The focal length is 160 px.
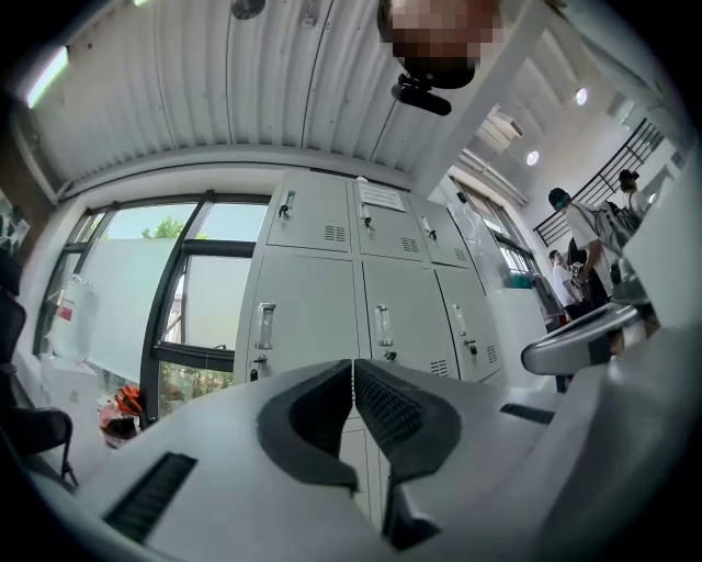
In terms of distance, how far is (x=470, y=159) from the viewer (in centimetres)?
298.2

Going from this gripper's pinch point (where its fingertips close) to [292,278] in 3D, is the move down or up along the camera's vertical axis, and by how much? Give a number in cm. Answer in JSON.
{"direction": "up", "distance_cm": 5.9}

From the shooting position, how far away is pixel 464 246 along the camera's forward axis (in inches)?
28.26

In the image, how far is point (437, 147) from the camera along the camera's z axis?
3.896ft

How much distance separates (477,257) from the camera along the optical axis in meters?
0.74

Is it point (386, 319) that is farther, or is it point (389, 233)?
point (389, 233)

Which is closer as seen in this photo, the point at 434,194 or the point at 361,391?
the point at 361,391

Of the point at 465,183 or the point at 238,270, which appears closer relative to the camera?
the point at 238,270

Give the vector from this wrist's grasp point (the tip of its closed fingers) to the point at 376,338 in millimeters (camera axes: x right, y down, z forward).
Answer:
(57, 92, 287)

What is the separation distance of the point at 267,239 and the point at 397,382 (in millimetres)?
488

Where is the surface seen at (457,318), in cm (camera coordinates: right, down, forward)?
(36.3, 13.1, 49.7)

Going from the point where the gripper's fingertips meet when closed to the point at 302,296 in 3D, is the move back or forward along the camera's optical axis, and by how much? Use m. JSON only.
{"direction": "forward", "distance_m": 0.289}

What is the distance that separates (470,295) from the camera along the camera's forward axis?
0.57 m

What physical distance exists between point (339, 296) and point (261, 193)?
1.60m

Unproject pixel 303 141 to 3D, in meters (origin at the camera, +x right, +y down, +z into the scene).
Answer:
(-0.448, -1.315, 1.258)

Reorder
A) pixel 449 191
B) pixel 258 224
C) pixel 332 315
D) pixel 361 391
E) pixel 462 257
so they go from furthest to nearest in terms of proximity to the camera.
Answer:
pixel 449 191
pixel 258 224
pixel 462 257
pixel 332 315
pixel 361 391

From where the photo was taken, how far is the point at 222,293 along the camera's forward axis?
1050mm

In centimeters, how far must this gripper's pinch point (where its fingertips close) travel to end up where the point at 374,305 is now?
33.3

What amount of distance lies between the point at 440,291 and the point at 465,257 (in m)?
0.31

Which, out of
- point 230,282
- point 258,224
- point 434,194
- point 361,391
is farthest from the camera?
point 434,194

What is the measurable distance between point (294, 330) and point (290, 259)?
19.3 cm

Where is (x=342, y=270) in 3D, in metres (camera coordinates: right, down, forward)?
(-0.023, -0.027, 0.463)

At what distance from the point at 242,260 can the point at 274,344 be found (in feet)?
3.72

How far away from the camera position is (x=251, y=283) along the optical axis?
37.8 cm

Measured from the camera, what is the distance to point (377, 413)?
0.08m

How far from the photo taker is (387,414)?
0.226ft

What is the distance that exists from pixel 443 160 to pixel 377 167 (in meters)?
0.65
